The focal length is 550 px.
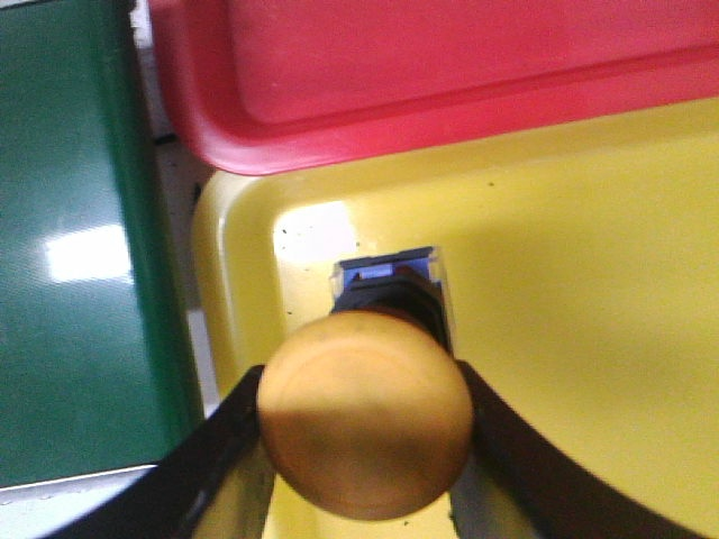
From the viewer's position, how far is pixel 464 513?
0.095 metres

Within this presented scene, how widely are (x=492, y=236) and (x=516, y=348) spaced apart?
0.049 m

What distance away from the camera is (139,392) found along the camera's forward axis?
178 millimetres

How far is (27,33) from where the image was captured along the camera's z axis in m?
0.171

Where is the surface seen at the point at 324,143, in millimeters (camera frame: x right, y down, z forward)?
(-12, -41, 202)

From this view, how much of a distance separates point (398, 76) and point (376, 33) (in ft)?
0.064

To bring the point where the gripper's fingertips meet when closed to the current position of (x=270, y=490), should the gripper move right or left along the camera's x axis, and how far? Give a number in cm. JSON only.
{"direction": "left", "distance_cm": 1.8}

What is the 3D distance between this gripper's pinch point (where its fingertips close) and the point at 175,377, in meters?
0.088

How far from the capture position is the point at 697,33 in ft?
0.712

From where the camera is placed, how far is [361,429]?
0.090m

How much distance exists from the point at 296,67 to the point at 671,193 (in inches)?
6.37

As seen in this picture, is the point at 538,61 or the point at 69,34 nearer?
the point at 69,34

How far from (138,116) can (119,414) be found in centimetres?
9.6

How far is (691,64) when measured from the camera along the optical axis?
0.633 feet

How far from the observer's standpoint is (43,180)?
6.86 inches

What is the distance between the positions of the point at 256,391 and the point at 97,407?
4.16 inches

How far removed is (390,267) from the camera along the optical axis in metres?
0.145

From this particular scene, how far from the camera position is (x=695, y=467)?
0.236 meters

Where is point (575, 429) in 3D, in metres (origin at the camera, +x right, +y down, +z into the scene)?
(0.094, 0.074, 0.238)

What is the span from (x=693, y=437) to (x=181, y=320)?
0.214 m

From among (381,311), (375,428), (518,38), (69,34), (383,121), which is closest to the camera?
(375,428)

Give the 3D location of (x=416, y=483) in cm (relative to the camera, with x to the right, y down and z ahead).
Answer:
(1.0, 3.7, 8.9)

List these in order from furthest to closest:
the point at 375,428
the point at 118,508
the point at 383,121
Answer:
the point at 383,121
the point at 375,428
the point at 118,508

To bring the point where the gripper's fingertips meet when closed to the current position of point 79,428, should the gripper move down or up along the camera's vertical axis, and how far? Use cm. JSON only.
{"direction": "down", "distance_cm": 2.3}

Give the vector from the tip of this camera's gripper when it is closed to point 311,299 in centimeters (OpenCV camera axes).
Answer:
(-2.2, -1.3, 12.3)

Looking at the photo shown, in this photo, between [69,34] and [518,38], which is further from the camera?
[518,38]

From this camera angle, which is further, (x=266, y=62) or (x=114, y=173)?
(x=266, y=62)
